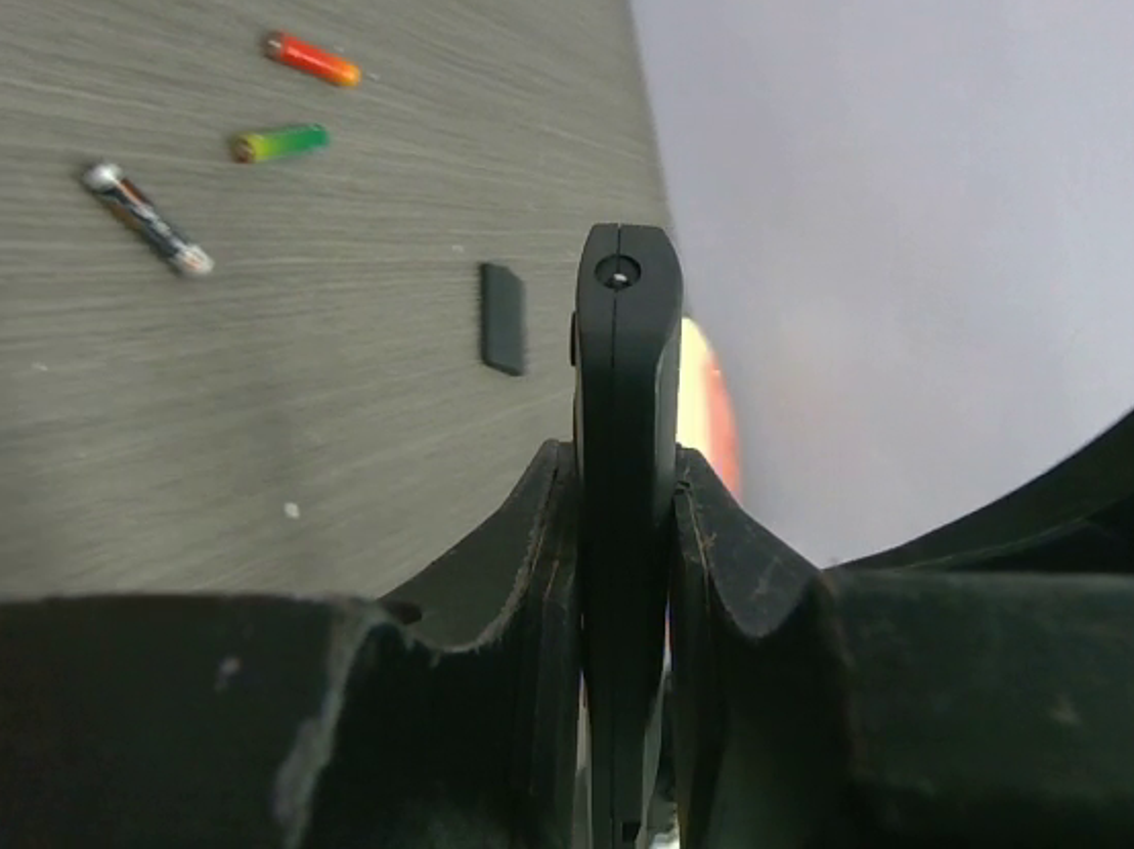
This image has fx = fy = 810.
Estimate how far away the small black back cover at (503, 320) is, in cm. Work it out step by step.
True size ≈ 6.0 cm
Endpoints: (503, 266), (503, 371)
Size in the image = 371 - 266 = 105 px
Distance = focal length · true size / size in the image = 810 · 6.0 / 105 = 46.3 cm
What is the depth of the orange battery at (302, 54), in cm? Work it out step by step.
True size ≈ 4.2 cm
Endpoints: (266, 40), (359, 78)
Size in the image = √((359 - 266)² + (78 - 40)²) = 100 px
Distance = focal length · true size / size in the image = 810 · 4.2 / 100 = 34.0 cm
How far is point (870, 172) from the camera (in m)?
0.732
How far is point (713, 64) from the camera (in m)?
0.770
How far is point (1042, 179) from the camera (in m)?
0.687
